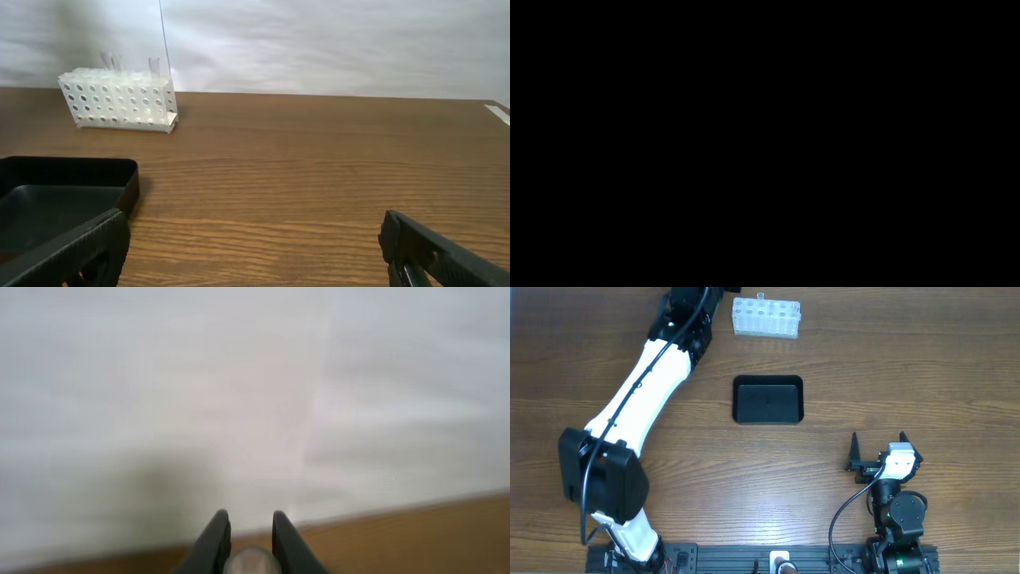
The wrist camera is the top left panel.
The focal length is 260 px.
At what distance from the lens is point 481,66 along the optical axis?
58.3 cm

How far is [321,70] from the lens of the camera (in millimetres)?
596

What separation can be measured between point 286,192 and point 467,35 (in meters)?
0.539

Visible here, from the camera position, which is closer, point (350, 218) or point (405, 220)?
point (405, 220)

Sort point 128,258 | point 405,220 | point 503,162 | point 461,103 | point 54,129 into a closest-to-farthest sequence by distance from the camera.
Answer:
point 405,220
point 128,258
point 503,162
point 54,129
point 461,103

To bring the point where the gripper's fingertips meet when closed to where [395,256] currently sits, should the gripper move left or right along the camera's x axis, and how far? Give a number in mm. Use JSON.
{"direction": "right", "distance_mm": 48}

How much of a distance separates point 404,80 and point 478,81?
170mm

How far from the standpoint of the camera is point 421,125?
1.700ft

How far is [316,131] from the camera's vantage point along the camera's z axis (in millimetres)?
492

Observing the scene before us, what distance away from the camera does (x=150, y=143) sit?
44.3cm

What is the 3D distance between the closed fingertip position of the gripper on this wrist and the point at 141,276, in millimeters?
209

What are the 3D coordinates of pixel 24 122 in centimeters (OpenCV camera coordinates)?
(-43.5, -4.5, 49.1)

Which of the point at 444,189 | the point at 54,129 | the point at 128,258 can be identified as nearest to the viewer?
the point at 128,258

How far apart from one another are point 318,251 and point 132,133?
1.212 feet

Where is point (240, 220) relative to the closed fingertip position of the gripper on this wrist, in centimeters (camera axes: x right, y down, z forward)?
(-1.6, 5.9, 21.1)

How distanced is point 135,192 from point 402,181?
365 mm

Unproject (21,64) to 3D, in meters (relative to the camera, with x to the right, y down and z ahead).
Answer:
(-0.533, -0.188, 0.596)

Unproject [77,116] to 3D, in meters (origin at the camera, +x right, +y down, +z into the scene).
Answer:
(-0.320, -0.054, 0.469)

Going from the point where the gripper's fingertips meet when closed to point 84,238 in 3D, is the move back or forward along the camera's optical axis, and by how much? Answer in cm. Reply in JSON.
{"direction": "back", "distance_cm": 2.2}

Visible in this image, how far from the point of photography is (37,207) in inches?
12.45

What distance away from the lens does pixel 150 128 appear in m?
0.470

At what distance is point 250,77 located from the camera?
1.987 ft

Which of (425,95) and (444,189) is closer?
(444,189)

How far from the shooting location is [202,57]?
1.907 ft

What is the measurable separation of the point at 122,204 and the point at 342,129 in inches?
15.35

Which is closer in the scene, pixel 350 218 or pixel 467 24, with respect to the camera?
pixel 350 218

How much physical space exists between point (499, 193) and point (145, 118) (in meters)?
0.555
